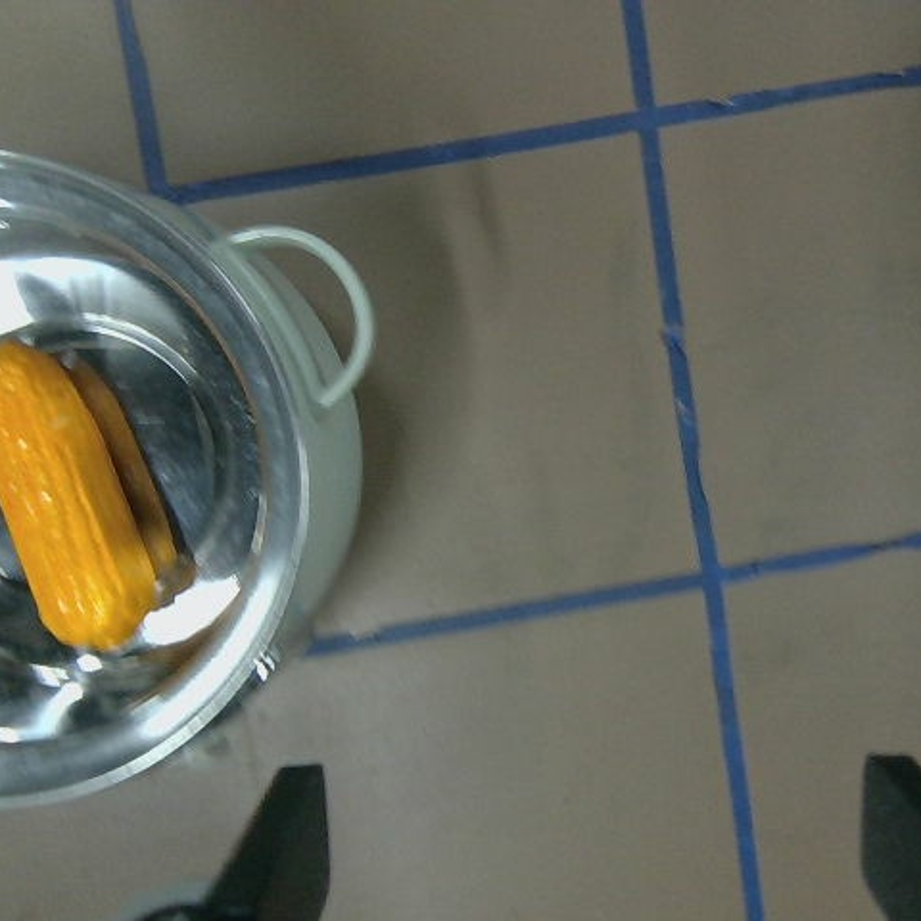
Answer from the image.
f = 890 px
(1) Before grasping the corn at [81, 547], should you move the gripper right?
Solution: No
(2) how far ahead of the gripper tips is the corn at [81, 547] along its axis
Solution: Roughly 207 mm
